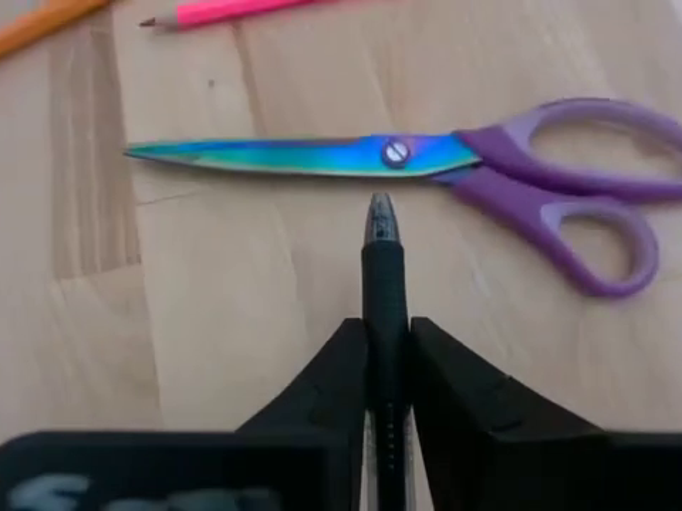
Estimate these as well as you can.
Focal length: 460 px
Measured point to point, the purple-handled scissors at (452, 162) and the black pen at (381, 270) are 6.9 cm apart.
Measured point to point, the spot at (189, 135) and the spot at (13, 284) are 7.3 cm apart.
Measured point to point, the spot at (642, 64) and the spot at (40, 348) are 25.1 cm apart.
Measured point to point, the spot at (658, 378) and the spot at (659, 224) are 5.7 cm apart.
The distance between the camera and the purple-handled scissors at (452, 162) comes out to 16.0 cm.
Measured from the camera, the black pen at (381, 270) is 10.9 cm away.
